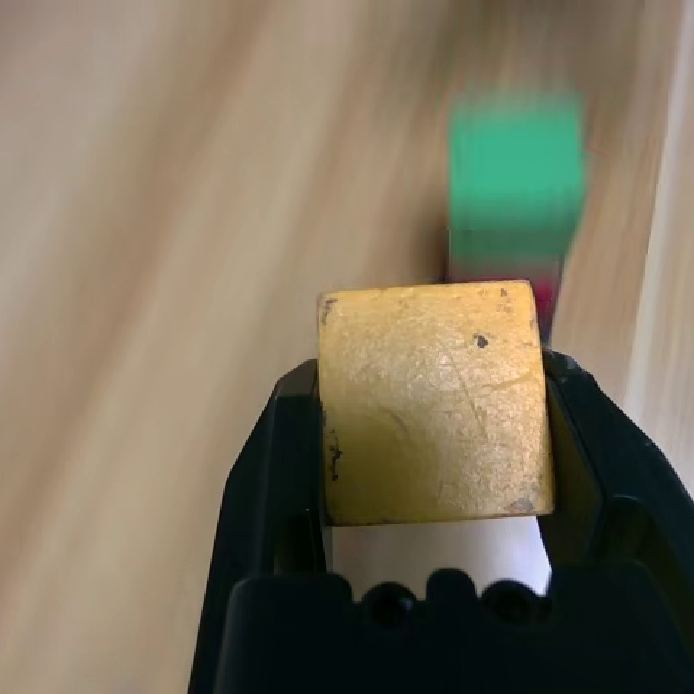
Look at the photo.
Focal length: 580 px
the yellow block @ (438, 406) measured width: 0.039 metres
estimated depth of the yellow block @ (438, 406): 0.101 metres
